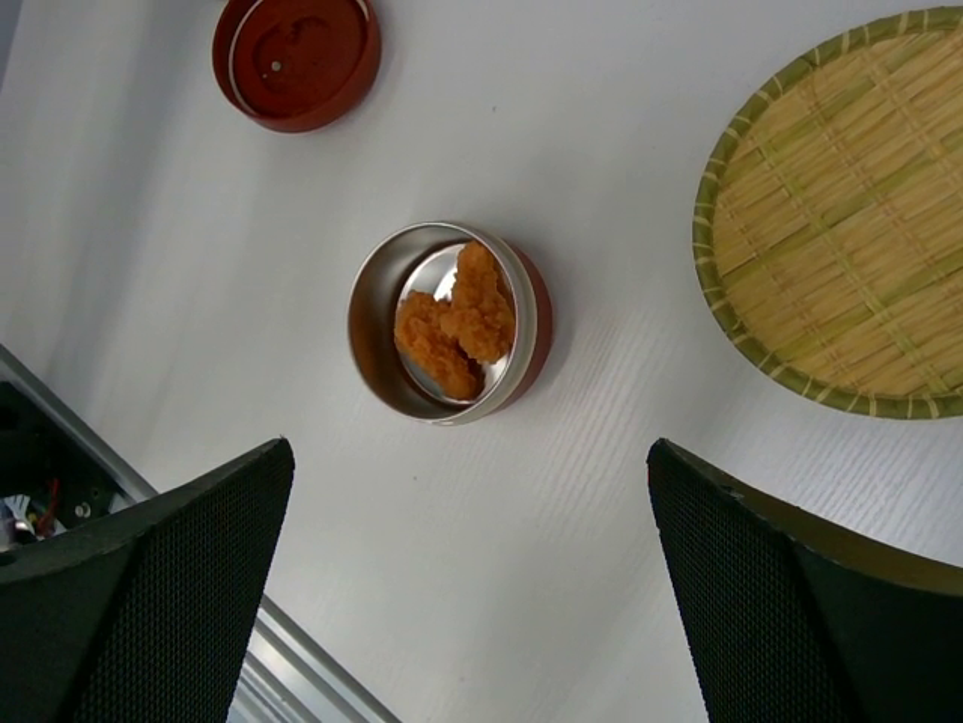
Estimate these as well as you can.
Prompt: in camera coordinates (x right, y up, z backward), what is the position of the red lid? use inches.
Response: -5.0, 8.3, -15.8

